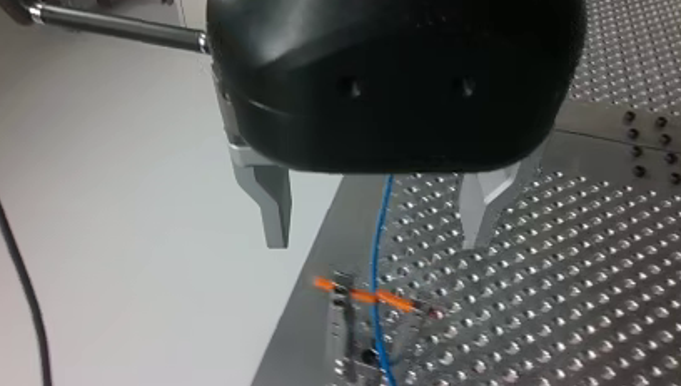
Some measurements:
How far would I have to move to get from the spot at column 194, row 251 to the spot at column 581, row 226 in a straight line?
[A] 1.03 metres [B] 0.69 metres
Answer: A
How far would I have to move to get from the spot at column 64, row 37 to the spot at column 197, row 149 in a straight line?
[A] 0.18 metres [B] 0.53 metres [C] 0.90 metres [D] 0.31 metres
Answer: C
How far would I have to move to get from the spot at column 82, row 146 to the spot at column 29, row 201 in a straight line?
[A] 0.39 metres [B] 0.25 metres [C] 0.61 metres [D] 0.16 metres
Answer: B
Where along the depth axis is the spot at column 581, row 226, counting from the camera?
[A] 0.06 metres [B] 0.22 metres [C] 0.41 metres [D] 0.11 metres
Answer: C
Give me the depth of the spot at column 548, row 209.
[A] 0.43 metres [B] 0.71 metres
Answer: A
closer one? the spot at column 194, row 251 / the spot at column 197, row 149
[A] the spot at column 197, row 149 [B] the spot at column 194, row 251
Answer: B
